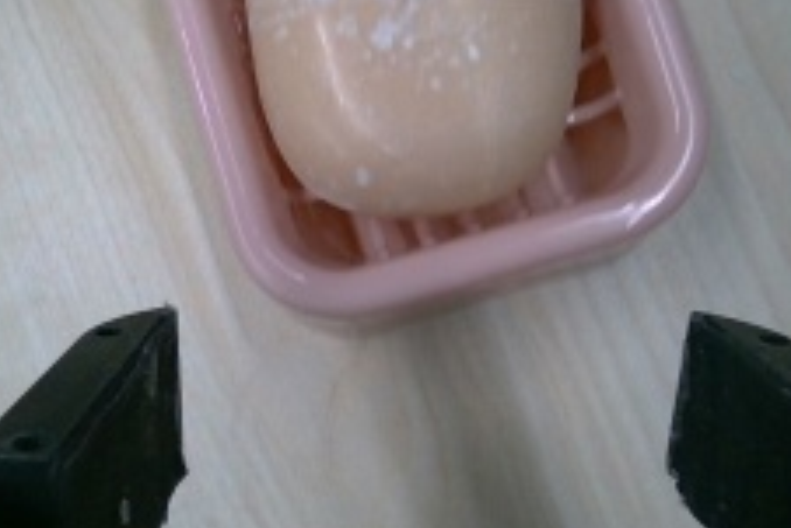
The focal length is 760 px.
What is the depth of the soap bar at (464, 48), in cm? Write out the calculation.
True span ≈ 5.5 cm
Edges: (253, 48), (579, 48)
Apparent span = 579 − 253 = 326 px
Depth = focal length × true span ÷ apparent span = 760 × 5.5 ÷ 326 = 12.8 cm
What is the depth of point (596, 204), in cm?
12.9
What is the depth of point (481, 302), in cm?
16.1
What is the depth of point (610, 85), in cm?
14.3
